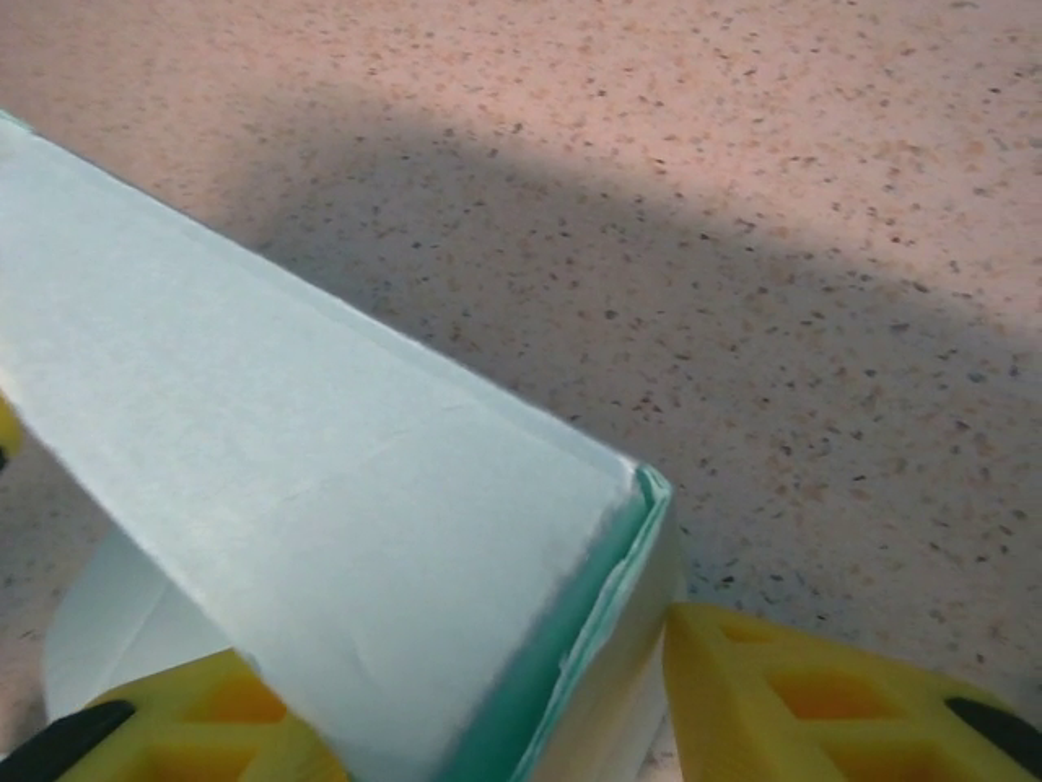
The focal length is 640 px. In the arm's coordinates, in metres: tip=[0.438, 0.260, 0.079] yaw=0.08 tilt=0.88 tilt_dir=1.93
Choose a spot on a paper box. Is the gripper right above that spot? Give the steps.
Paper box: pixel (417, 553)
Spot straight below the gripper: (532, 634)
Offset right in the picture: about -0.001 m
Offset up in the picture: about 0.007 m
Picture right, in the arm's axes = (cos(yaw), sin(yaw)) = (cos(0.08), sin(0.08)) = (0.997, 0.080)
Picture up, in the arm's axes = (-sin(yaw), cos(yaw)) = (-0.080, 0.997)
Move = offset right * picture right + offset up * picture up = -0.001 * (0.997, 0.080) + 0.007 * (-0.080, 0.997) = (-0.002, 0.007) m
Goal = tip + move = (0.438, 0.260) + (-0.002, 0.007) = (0.436, 0.267) m
Distance to move = sqrt((-0.002)^2 + 0.007^2) = 0.007 m
Lined up (within 0.02 m)? 0.007 < 0.02, so yes
